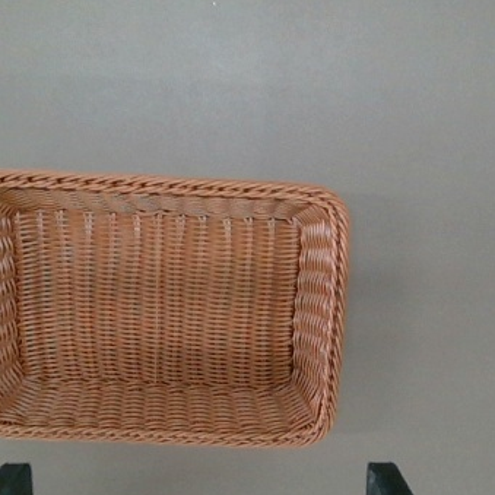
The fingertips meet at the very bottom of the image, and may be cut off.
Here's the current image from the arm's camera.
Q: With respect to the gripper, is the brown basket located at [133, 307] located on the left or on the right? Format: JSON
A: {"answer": "left"}
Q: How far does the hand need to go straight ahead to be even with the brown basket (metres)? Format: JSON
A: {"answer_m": 0.382}
